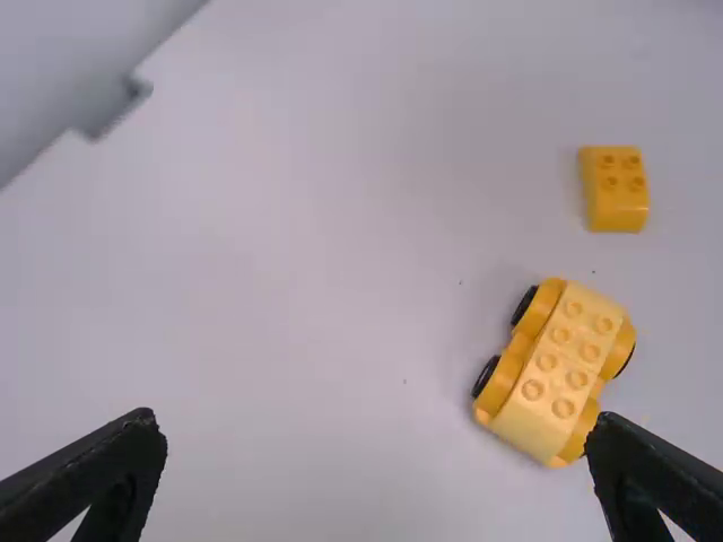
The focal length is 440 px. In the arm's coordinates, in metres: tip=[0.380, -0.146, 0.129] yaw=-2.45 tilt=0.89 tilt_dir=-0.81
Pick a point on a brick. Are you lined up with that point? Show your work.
Brick: pixel (616, 190)
Where the gripper would land, going straight down: (400, 459)
Error right in the picture: about 0.143 m
Error up in the picture: about 0.153 m
Picture right, in the arm's axes = (cos(yaw), sin(yaw)) = (cos(-2.45), sin(-2.45)) = (-0.770, -0.638)
Picture up, in the arm's axes = (-sin(yaw), cos(yaw)) = (0.638, -0.770)
Move = error right * picture right + error up * picture up = 0.143 * (-0.770, -0.638) + 0.153 * (0.638, -0.770) = (-0.012, -0.209) m
New position = tip + move = (0.380, -0.146) + (-0.012, -0.209) = (0.368, -0.355) m
Length of the move = sqrt((-0.012)^2 + (-0.209)^2) = 0.209 m
Lined up (within 0.02 m)? 0.209 >= 0.02, so no
